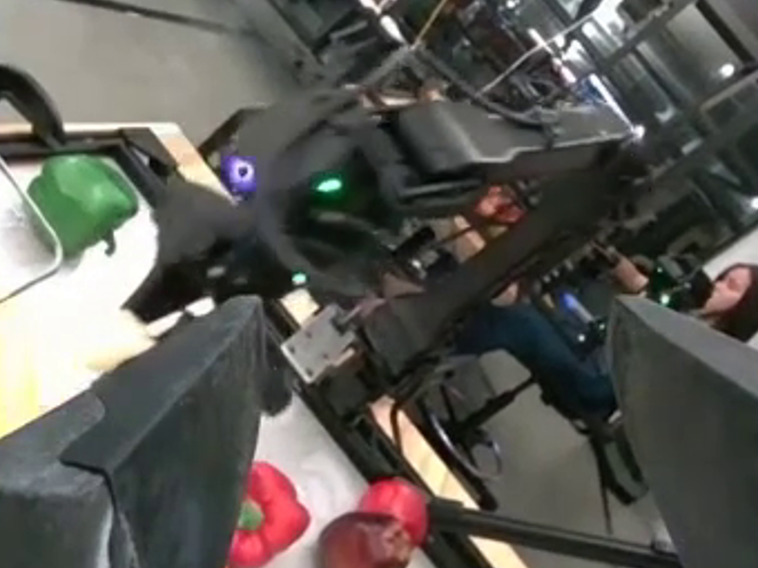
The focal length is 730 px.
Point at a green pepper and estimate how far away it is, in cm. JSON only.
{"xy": [83, 192], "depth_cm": 58.6}
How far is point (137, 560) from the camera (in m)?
0.06
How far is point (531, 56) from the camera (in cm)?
397.2
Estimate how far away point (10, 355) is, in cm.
47.3
